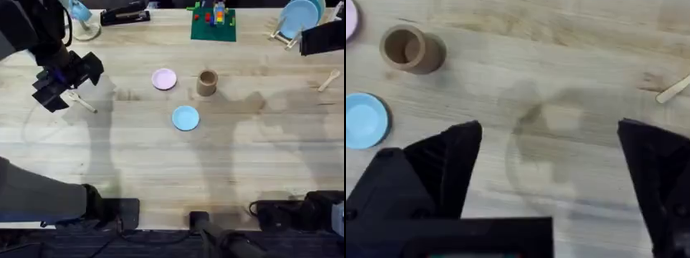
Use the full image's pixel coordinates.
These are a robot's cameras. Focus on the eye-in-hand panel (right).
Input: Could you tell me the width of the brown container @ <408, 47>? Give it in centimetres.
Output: 5.5 centimetres
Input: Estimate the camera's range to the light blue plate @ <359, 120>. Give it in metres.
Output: 0.429 metres
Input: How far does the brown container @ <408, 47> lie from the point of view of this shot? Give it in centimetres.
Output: 42.2 centimetres
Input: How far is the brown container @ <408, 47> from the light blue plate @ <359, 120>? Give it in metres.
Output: 0.126 metres
